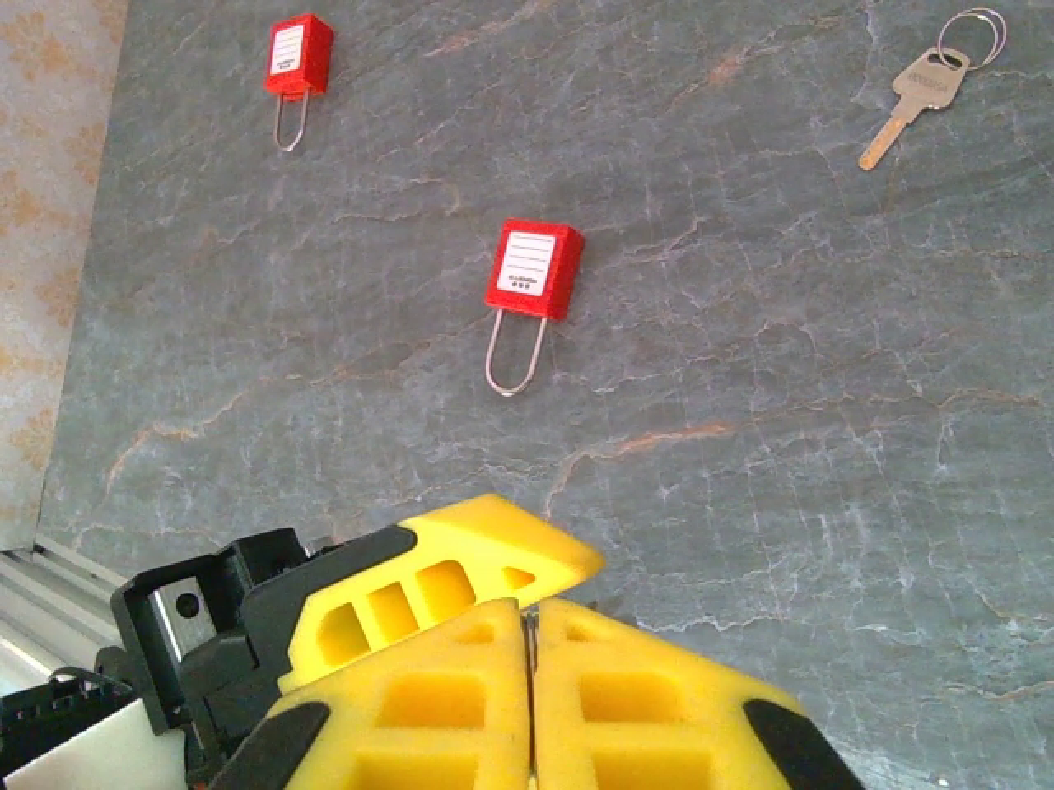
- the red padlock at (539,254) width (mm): 40
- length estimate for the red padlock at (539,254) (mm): 91
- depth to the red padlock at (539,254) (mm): 315
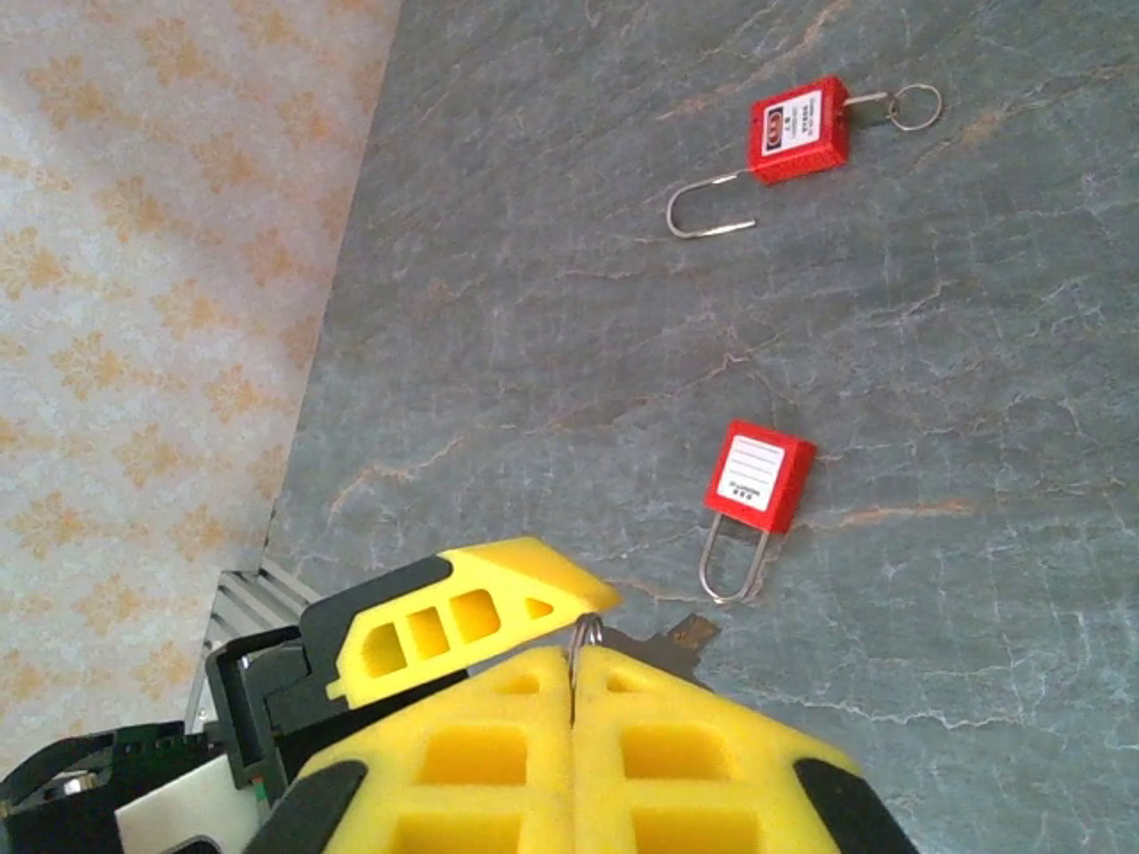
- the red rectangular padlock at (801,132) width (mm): 46
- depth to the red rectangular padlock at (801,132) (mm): 338
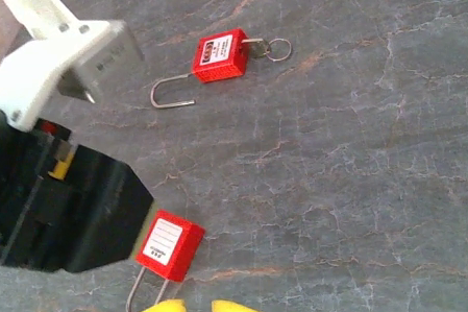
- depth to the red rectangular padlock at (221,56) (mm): 356
